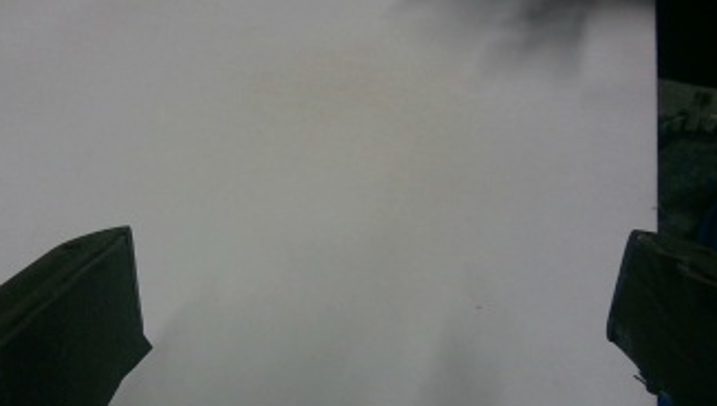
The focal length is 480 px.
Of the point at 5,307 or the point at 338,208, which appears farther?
the point at 338,208

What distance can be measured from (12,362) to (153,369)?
4.48 inches

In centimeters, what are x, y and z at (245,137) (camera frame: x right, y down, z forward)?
(-6.0, -3.4, 25.3)

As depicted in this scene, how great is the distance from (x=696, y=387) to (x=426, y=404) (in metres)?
0.099

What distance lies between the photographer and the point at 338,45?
0.328 m

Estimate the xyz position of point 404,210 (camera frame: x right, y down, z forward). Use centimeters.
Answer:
(2.1, 0.4, 22.3)

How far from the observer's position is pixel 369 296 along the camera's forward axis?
18.8 centimetres

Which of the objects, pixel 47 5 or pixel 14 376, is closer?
pixel 14 376

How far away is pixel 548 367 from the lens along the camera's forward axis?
17.2 centimetres

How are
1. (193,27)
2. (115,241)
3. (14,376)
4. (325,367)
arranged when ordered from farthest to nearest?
(193,27) → (325,367) → (115,241) → (14,376)

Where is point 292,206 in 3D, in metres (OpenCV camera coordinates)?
(-0.031, 0.002, 0.220)

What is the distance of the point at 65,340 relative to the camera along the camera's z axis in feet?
0.217

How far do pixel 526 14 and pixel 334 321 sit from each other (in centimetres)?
29.9

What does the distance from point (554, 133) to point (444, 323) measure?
14.2cm

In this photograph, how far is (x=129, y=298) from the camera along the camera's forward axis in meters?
0.083

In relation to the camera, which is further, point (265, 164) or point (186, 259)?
point (265, 164)

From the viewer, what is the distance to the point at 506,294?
193 millimetres

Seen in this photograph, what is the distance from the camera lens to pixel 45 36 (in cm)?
31.8

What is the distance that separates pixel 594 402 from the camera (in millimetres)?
164

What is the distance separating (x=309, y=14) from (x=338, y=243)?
0.222 metres

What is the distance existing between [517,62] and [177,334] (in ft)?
0.874

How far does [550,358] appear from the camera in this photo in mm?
174

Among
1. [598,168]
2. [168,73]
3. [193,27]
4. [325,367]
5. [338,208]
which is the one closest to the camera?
[325,367]
